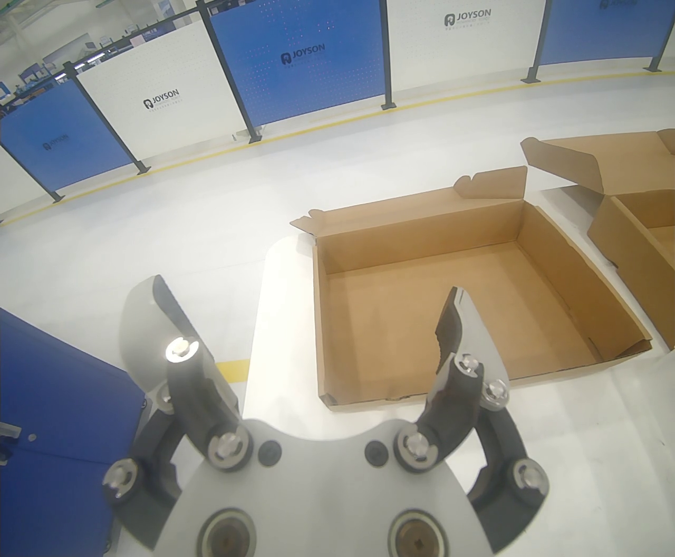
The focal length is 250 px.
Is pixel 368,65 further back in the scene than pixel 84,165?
no
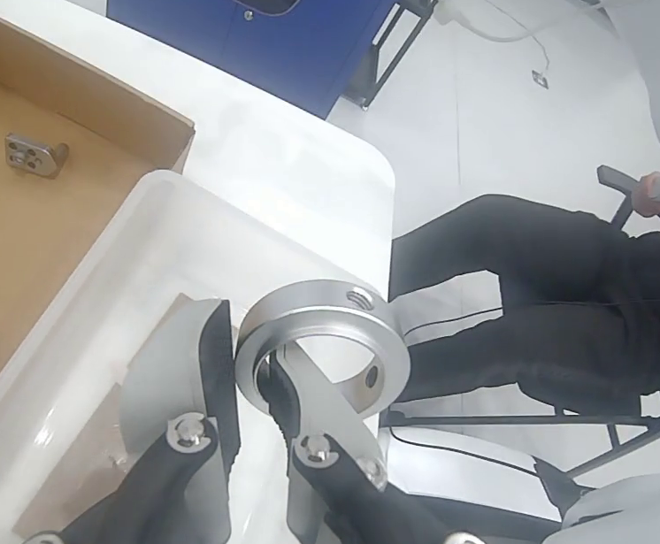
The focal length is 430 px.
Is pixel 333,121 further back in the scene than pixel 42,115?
yes
